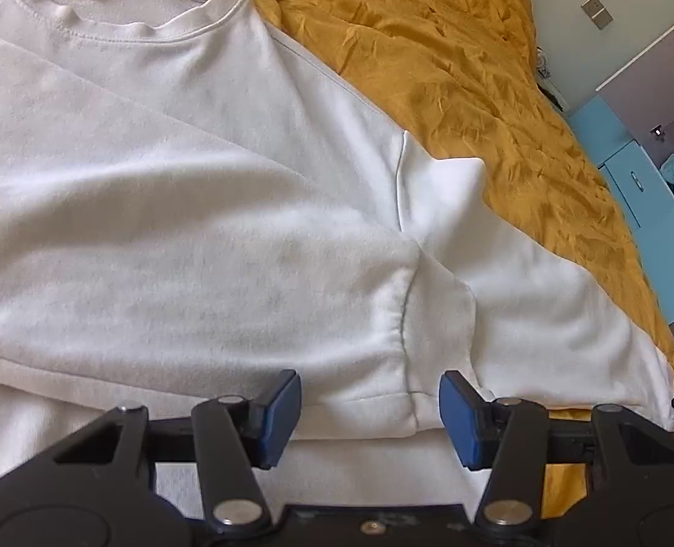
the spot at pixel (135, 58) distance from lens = 19.0 centimeters
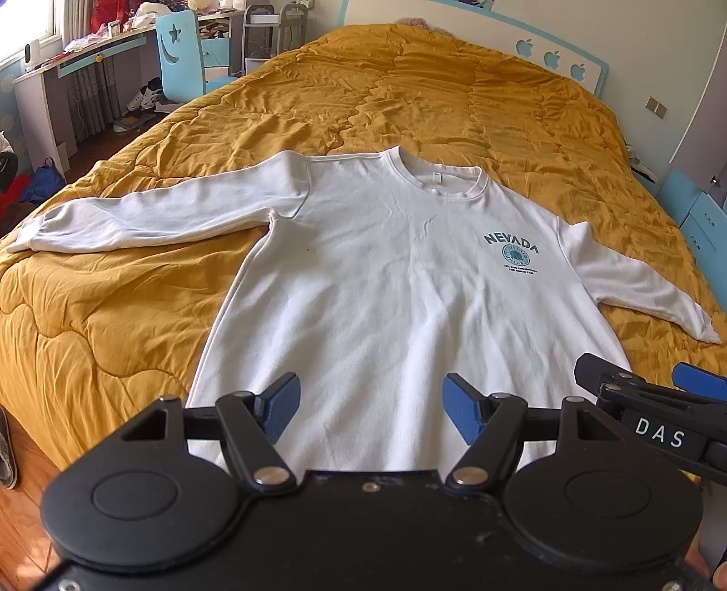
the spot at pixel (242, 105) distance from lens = 69.8 centimeters
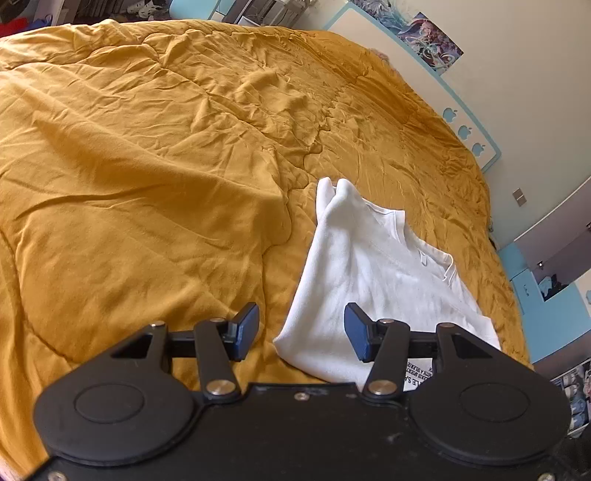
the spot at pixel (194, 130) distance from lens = 26.0 centimeters
